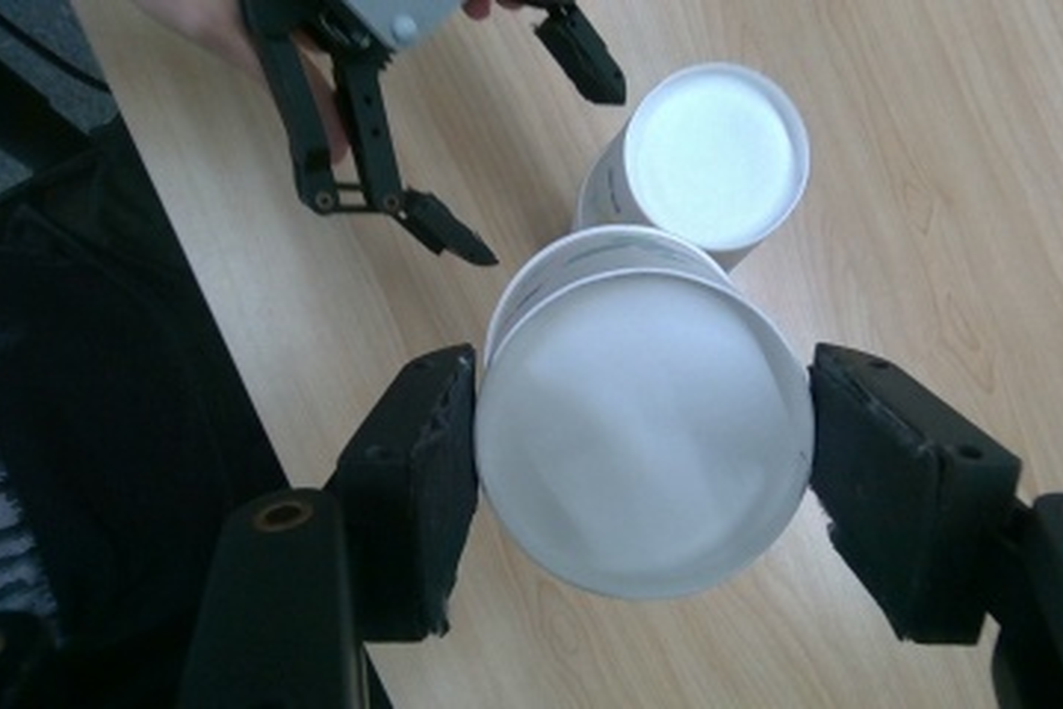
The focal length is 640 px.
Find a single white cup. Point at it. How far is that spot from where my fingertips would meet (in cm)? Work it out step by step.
Where the fingertips would meet: at (637, 391), depth ≈ 11.2 cm
Single white cup: at (642, 429), depth ≈ 9.3 cm
Ahead = object depth - fingertip depth = 9.3 - 11.2 = -1.9 cm
Right of the fingertips ≈ -0.1 cm
Down from the fingertips ≈ 0.4 cm
Straight-line distance = sqrt(ahead^2 + right^2 + down^2) = sqrt((-1.9)^2 + (-0.1)^2 + 0.4^2) = 1.9 cm
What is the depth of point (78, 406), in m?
0.375
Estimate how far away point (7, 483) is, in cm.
35.9
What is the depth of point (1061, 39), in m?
0.364
